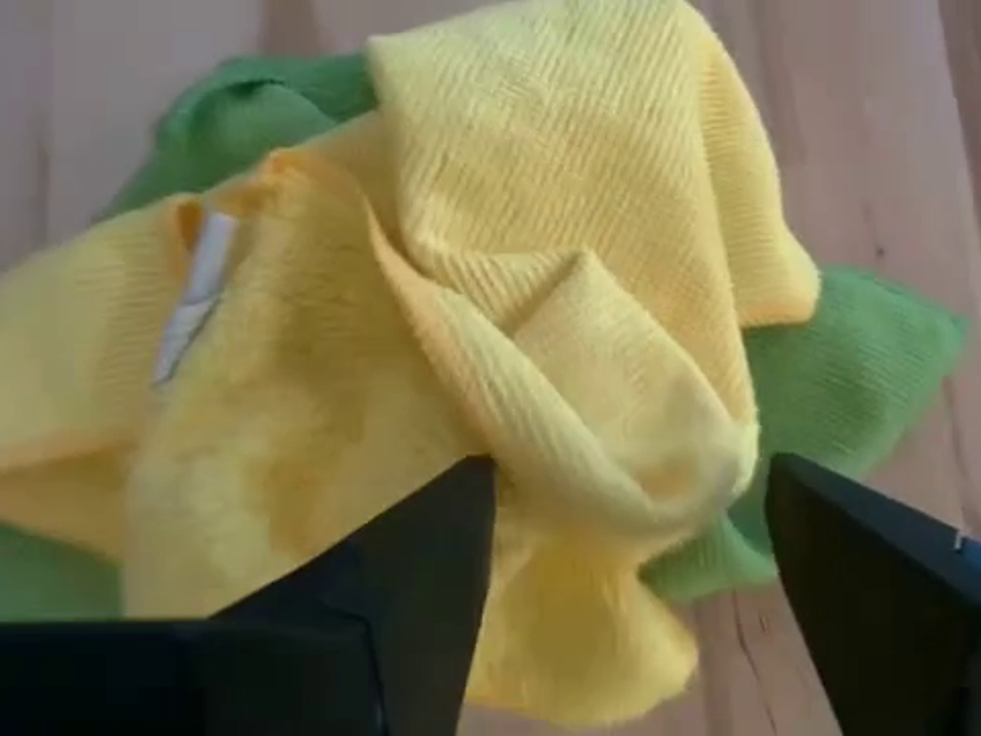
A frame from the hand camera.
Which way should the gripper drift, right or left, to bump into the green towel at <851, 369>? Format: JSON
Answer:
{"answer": "right"}
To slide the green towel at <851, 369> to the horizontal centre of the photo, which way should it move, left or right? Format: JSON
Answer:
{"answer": "left"}
